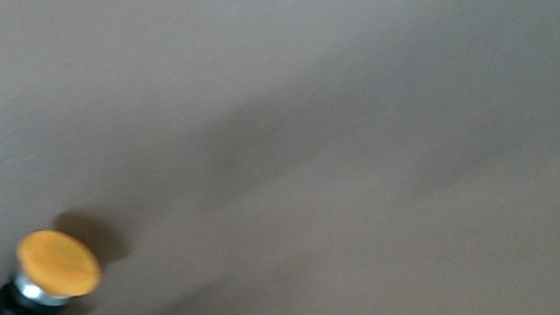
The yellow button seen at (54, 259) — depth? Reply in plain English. The depth of the yellow button seen at (54, 259) is 0.222 meters.
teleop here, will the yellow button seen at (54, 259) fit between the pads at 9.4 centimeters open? yes
